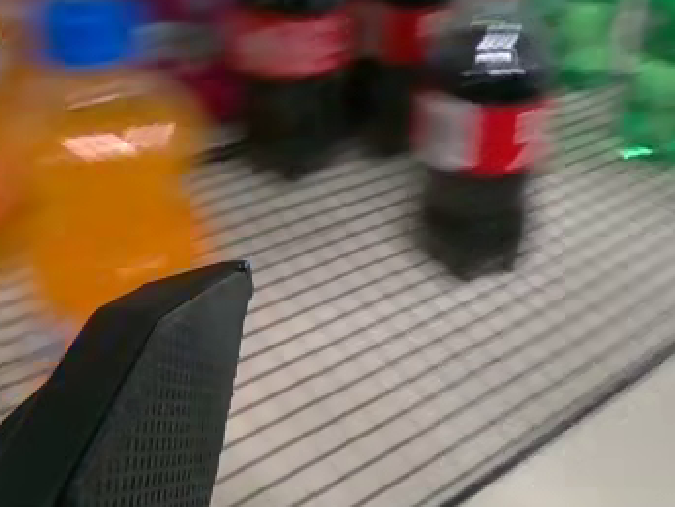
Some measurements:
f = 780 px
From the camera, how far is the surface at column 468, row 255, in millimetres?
355
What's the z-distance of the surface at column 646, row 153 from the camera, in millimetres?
447
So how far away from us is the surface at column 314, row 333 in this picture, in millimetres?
343
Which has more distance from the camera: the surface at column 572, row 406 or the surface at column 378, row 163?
surface at column 378, row 163
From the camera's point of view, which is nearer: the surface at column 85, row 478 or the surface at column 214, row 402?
surface at column 85, row 478
